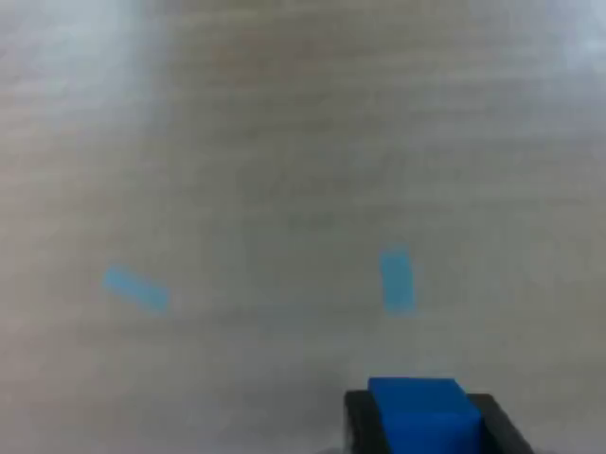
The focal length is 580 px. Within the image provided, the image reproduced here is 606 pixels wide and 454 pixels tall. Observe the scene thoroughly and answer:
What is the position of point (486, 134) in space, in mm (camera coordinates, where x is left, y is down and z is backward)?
(-61, -31, -192)

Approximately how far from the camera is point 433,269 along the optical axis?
0.664 feet

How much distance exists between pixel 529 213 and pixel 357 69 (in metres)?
0.08

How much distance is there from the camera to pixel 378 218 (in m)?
0.20

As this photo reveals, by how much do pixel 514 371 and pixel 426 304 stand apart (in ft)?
0.14

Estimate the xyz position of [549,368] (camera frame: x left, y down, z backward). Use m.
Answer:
(-0.089, 0.051, -0.211)

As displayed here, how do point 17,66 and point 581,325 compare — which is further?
point 581,325

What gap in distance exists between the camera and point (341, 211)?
198 mm

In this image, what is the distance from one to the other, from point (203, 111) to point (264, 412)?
11.1 centimetres

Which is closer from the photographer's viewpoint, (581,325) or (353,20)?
(353,20)

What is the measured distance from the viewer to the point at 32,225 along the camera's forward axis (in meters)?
0.20

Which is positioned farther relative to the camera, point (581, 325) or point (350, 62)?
point (581, 325)

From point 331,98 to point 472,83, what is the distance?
0.04 meters

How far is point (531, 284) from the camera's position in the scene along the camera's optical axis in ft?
0.67

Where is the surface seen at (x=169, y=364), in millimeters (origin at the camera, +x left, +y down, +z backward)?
(48, 49, -210)

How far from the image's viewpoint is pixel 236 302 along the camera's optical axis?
205 mm

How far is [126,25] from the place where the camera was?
7.24 inches

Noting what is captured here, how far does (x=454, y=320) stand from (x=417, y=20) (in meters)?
0.10

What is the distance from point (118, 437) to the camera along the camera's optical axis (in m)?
0.22

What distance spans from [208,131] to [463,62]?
0.09 m

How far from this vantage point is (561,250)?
201 millimetres
